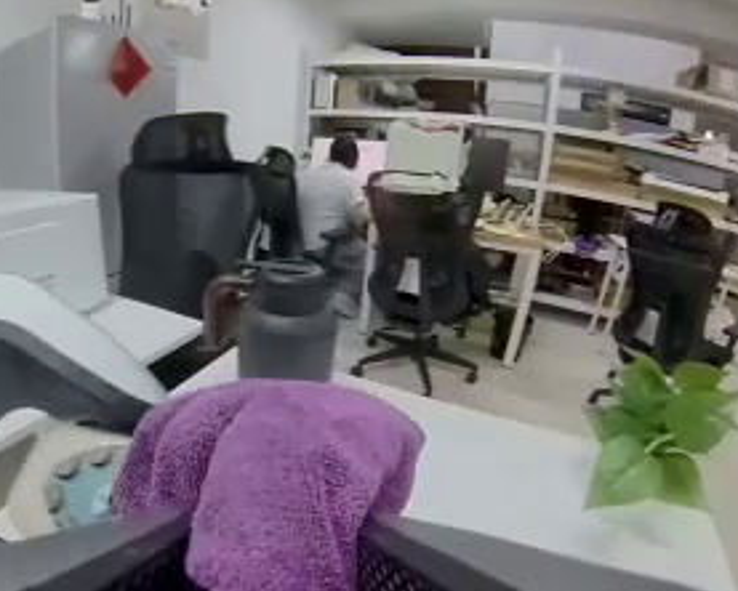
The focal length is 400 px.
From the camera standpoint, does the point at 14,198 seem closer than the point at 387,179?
Yes

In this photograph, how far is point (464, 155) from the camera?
5.189 feet

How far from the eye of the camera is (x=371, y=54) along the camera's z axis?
3137 mm

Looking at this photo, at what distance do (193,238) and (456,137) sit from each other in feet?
3.26

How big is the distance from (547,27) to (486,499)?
424.5cm

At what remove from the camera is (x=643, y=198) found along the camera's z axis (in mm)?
2691

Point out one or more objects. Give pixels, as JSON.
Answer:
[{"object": "purple cloth", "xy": [275, 491]}]

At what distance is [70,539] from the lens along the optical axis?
0.06 m

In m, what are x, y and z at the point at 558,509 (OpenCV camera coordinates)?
(0.237, 0.255, 0.448)

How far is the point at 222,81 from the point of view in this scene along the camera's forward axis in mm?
1975

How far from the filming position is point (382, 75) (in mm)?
3362

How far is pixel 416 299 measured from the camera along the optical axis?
6.057 ft

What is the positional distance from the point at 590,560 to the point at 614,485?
0.451ft

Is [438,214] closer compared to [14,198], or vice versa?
[14,198]

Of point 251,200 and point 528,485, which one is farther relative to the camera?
point 251,200

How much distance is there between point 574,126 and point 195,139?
9.142ft

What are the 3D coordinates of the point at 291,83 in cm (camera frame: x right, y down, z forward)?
(-56.0, -168.0, 291.5)

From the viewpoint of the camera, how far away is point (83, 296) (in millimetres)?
686
